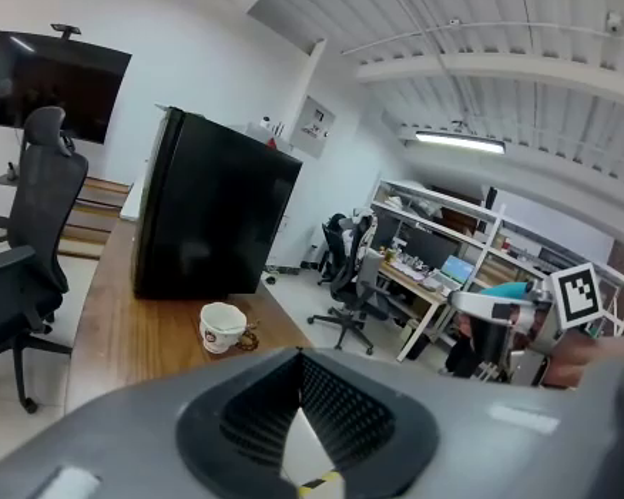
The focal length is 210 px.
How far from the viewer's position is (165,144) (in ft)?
1.20

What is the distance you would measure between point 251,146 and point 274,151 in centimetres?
6.6

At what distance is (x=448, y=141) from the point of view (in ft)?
7.60

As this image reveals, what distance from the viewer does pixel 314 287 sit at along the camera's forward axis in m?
2.86

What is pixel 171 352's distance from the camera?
0.38 metres

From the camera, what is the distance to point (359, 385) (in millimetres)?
74

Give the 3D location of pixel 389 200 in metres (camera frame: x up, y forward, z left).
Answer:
(0.803, 3.421, -1.284)

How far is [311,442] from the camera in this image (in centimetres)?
33.3

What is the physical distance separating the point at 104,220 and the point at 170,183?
1805mm

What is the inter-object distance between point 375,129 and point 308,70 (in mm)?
1470

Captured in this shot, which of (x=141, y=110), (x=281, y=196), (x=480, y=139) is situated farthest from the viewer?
(x=480, y=139)

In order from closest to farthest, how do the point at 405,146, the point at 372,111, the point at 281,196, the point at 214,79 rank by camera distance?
the point at 281,196 → the point at 214,79 → the point at 372,111 → the point at 405,146

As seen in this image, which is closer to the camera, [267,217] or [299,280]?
[267,217]

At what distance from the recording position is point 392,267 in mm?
2319

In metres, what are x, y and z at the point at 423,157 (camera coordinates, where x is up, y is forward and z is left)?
(1.685, 3.614, -2.095)

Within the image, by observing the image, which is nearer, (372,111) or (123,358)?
(123,358)

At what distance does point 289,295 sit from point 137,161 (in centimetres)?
205.0

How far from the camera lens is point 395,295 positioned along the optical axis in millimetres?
3257

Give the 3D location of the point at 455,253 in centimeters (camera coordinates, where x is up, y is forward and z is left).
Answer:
(-4.7, 236.1, -171.8)

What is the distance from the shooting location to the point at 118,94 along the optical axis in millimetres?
1125

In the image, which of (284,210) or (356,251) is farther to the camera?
(356,251)

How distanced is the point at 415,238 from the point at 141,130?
323.3 centimetres

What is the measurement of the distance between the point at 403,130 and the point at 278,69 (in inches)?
99.12
